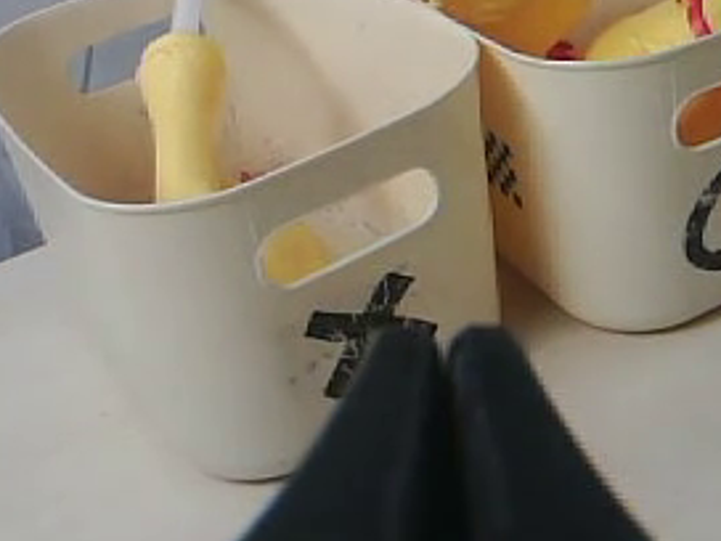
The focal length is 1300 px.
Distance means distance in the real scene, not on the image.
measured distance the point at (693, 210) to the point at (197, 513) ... 24.0 cm
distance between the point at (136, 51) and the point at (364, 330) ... 25.9 cm
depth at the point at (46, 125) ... 66.7 cm
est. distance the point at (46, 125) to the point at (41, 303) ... 9.9 cm
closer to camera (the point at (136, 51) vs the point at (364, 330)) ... the point at (364, 330)
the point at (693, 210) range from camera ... 55.3 cm
